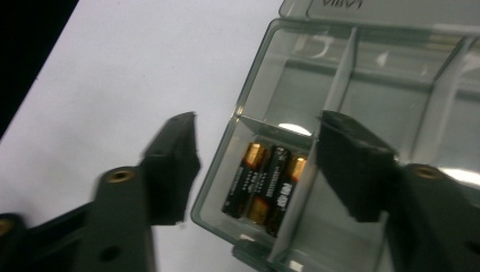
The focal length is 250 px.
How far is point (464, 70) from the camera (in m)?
0.138
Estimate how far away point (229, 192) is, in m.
0.157
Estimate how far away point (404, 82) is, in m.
0.150
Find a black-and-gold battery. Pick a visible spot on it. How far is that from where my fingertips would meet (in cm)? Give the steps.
Where the fingertips would meet: pixel (259, 150), depth ≈ 11.2 cm
Black-and-gold battery: pixel (285, 188), depth ≈ 14.5 cm
Ahead = object depth - fingertip depth = 14.5 - 11.2 = 3.3 cm
Right of the fingertips ≈ 1.8 cm
Down from the fingertips ≈ 2.5 cm
Straight-line distance = √(ahead² + right² + down²) = √(3.3² + 1.8² + 2.5²) = 4.5 cm
